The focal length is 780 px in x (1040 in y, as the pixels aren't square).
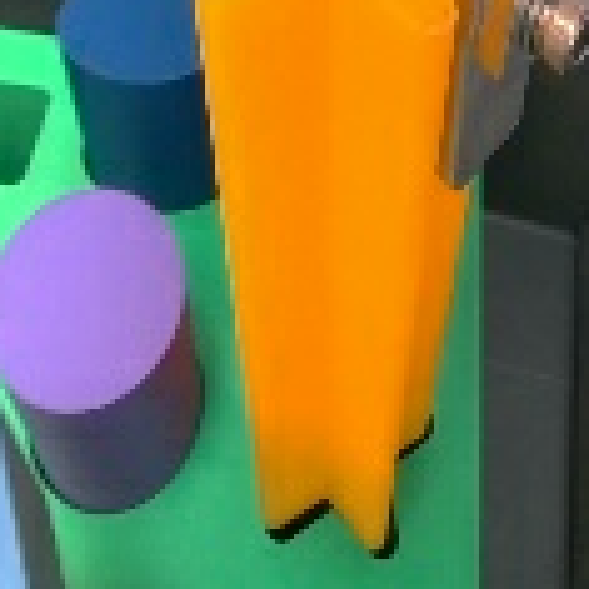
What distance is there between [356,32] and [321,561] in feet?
0.458

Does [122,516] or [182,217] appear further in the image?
[182,217]

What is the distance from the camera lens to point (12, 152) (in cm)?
31.9

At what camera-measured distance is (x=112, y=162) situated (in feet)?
0.835

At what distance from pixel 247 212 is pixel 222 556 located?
10.9 cm

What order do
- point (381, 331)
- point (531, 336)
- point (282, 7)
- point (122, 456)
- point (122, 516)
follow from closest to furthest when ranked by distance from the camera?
point (282, 7)
point (381, 331)
point (122, 456)
point (122, 516)
point (531, 336)

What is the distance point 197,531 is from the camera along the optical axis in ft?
0.759

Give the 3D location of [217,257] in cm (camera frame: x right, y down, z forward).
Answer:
(-2.5, -1.0, 26.3)

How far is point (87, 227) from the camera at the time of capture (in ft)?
0.687

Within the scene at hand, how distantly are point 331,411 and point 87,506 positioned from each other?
2.96 inches

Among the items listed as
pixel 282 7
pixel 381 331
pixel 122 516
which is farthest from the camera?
pixel 122 516

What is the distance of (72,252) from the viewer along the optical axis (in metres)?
0.206

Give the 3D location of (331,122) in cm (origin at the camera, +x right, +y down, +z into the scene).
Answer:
(0.7, -2.3, 13.5)

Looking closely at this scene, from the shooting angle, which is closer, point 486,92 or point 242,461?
point 486,92

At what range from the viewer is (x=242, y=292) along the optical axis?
6.27 inches

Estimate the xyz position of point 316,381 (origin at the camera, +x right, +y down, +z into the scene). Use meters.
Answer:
(0.006, 0.015, 0.187)

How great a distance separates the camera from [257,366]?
0.573ft

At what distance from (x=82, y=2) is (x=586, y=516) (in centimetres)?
21.3

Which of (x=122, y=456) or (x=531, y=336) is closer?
(x=122, y=456)

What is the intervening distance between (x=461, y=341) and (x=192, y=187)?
9.7 cm

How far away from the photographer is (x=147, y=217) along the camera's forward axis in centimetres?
21.1

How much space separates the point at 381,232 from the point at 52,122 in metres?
0.184

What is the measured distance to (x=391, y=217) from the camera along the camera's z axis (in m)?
0.136
